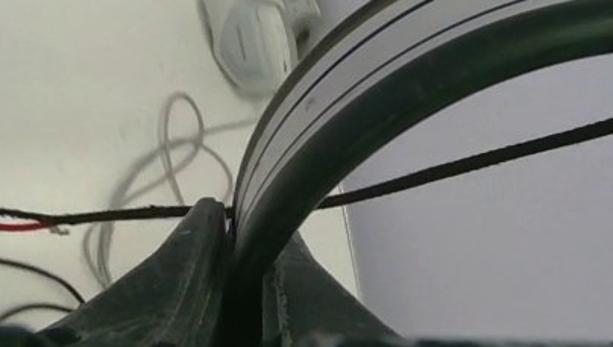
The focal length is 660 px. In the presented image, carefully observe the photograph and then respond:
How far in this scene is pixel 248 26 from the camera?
712mm

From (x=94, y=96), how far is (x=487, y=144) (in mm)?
482

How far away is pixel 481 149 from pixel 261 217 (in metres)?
0.776

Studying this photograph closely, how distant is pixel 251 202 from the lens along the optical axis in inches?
4.34

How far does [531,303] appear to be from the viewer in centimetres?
81.0

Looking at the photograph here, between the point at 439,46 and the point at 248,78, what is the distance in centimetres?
66.6

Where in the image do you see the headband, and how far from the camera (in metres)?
(540,11), 0.084 metres

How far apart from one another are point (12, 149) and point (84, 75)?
108mm

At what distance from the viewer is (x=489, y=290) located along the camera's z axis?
841mm

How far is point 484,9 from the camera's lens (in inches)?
3.57

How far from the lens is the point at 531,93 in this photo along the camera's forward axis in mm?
799

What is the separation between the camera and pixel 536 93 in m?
0.796

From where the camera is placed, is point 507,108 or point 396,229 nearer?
point 507,108

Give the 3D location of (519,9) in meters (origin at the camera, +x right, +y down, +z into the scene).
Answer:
(0.028, -0.022, 0.088)

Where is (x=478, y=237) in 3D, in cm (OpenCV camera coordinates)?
(21.6, 7.9, 84.7)

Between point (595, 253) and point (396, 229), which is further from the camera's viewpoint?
point (396, 229)

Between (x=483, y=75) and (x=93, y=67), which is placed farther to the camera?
(x=93, y=67)

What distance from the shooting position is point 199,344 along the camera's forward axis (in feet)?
0.263
